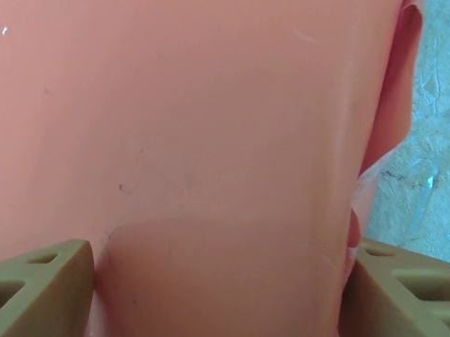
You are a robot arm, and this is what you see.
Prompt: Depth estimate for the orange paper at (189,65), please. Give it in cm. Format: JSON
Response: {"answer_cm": 8.8}

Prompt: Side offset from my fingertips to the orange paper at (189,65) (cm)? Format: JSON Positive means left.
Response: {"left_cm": 0.4}

